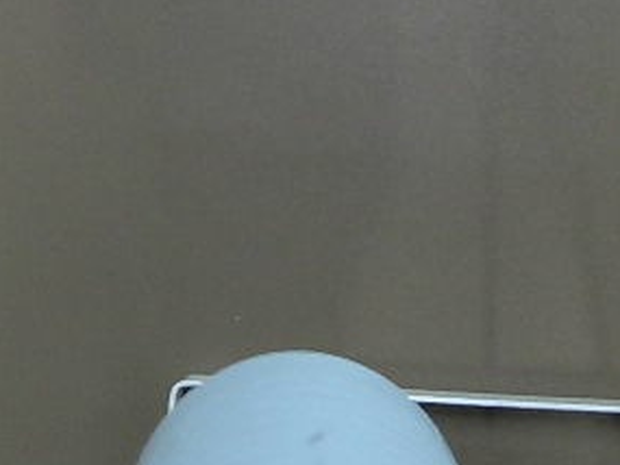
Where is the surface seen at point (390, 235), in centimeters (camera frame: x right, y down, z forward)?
(2.6, 0.1, 32.9)

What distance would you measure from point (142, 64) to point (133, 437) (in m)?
0.123

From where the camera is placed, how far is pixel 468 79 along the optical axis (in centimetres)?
32.9

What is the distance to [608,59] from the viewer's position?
32.8cm

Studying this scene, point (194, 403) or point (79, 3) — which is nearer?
point (194, 403)

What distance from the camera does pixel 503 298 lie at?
1.075 feet

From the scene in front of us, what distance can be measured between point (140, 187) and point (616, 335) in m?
0.158

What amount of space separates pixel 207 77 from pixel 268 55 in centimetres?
2.2

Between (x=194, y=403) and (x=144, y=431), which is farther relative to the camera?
(x=144, y=431)

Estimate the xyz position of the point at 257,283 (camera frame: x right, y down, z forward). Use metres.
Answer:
(-0.017, 0.016, 0.331)

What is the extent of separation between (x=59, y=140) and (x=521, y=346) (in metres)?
0.164

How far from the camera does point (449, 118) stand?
329 mm

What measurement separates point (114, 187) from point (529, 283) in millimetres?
138

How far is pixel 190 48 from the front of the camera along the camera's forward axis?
0.333m

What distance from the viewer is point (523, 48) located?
0.329 m

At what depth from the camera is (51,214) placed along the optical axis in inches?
13.14

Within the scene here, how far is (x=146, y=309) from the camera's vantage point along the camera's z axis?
33.2cm

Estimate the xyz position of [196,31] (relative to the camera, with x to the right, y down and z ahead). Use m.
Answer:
(-0.038, -0.068, 0.333)

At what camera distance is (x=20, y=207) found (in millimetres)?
334

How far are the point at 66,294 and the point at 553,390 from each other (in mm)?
158
